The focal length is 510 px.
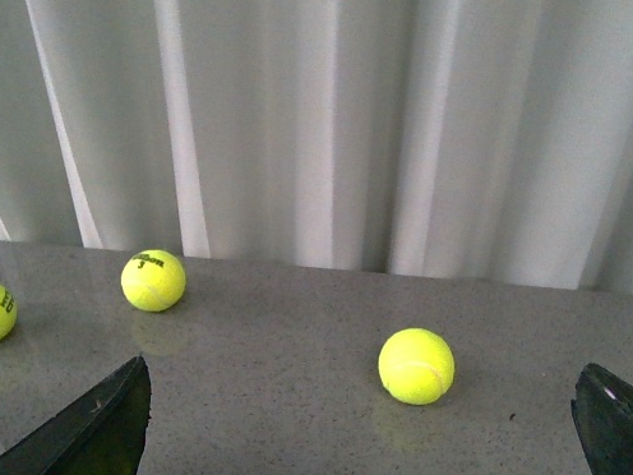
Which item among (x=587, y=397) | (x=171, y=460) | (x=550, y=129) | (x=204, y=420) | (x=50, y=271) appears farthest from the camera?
(x=50, y=271)

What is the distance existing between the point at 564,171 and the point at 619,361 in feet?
0.711

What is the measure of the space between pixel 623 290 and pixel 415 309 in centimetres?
30.9

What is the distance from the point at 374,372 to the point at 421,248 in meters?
0.199

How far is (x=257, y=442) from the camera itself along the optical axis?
0.420m

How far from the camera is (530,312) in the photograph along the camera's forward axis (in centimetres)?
59.8

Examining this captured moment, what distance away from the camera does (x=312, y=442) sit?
16.58 inches

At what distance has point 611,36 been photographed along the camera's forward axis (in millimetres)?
511

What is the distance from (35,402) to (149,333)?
128 mm

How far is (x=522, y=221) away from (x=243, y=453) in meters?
0.438

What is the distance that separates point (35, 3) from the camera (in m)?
0.529

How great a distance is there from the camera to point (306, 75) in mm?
566

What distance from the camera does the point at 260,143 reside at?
25.37 inches

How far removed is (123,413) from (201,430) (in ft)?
1.231

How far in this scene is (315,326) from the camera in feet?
1.851

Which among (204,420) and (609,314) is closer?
(204,420)

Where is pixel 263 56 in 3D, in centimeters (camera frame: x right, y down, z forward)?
(-6.1, -20.6, 59.0)

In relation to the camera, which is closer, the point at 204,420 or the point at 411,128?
the point at 204,420

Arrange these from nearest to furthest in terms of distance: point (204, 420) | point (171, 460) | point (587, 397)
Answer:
point (587, 397), point (171, 460), point (204, 420)

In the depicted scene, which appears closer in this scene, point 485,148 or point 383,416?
point 383,416

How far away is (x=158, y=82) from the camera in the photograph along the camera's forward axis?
60.6 cm

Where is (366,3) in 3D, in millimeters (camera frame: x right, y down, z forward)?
(50, -232, 514)

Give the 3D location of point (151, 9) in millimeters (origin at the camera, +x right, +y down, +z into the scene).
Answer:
(-183, -252, 569)
